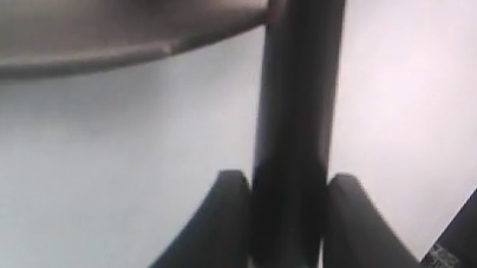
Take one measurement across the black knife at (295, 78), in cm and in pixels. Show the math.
Actual span ≈ 1.4 cm
Opposite edges: (262, 75), (335, 83)
Apparent span = √((335 - 262)² + (83 - 75)²) = 73 px
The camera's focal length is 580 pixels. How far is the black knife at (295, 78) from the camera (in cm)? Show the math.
Distance = focal length × actual span / apparent span = 580 × 1.4 / 73 = 11.1 cm
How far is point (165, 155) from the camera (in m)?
0.148
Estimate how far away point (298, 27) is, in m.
0.103
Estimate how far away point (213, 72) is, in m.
0.146
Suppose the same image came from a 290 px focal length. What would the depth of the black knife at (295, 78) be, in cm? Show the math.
Distance = focal length × actual span / apparent span = 290 × 1.4 / 73 = 5.6 cm
